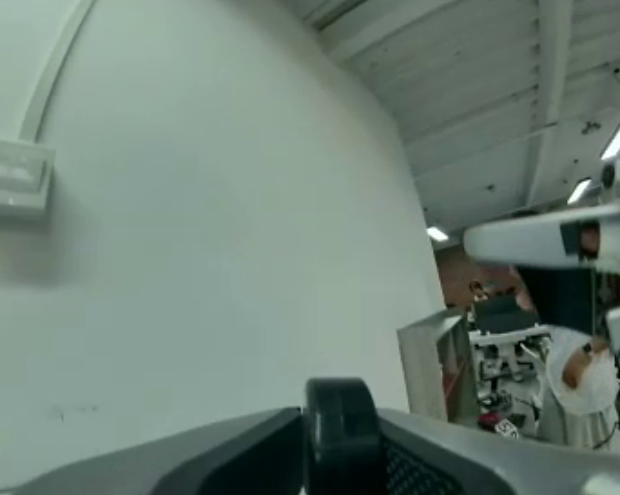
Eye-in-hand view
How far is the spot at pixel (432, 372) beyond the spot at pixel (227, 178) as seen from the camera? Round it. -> 13 inches.
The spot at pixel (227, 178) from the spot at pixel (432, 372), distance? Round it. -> 34 inches.
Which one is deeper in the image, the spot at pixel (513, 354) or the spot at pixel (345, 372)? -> The spot at pixel (513, 354).
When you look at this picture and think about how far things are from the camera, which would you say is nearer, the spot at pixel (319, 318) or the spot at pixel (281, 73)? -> The spot at pixel (319, 318).
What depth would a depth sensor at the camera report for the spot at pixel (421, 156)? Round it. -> 103 inches.
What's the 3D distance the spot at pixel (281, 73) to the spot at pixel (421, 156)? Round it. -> 86 inches.
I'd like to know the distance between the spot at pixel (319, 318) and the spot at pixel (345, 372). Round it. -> 6 inches.
